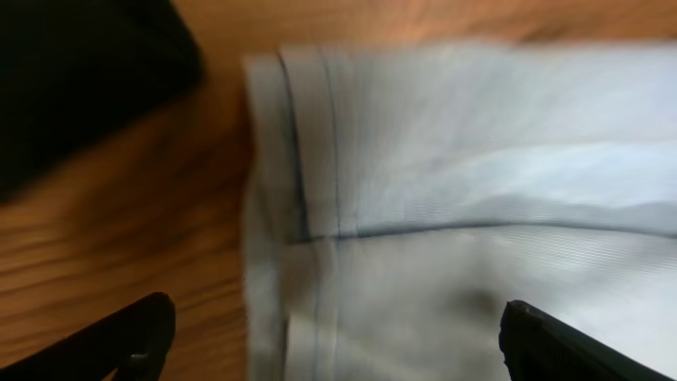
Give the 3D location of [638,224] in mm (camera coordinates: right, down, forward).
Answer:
(110, 12, 125)

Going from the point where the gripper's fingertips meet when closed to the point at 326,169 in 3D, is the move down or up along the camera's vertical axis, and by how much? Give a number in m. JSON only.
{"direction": "up", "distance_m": 0.041}

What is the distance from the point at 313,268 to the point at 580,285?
0.100 metres

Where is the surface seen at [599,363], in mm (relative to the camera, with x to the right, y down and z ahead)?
(47, 31, 61)

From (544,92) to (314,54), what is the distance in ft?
0.253

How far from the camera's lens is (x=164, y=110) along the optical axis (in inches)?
4.26

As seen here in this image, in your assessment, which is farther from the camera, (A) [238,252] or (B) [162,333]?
(A) [238,252]

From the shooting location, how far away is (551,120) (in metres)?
0.116

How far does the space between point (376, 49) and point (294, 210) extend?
0.058m

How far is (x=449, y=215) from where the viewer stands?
0.393ft

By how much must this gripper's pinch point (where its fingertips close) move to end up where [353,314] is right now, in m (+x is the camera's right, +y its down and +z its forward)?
(0.006, 0.011, 0.030)

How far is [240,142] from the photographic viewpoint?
0.366 feet

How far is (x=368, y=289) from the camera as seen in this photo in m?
0.123

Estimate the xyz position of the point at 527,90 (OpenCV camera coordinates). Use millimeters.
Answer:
(62, -34, 113)

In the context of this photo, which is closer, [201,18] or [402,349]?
[201,18]

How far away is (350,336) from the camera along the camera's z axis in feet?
0.414

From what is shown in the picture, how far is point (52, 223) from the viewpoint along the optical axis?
0.370ft

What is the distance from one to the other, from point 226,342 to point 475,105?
0.394 ft

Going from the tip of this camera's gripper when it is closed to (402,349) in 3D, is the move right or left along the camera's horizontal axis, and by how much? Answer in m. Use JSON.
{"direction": "right", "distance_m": 0.025}

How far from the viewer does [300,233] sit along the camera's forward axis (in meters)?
0.118

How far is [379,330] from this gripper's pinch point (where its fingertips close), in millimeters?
39

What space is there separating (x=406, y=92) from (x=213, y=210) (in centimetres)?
7.5

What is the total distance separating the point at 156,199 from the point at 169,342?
45 millimetres

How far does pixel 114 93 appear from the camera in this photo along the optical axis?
0.349 feet
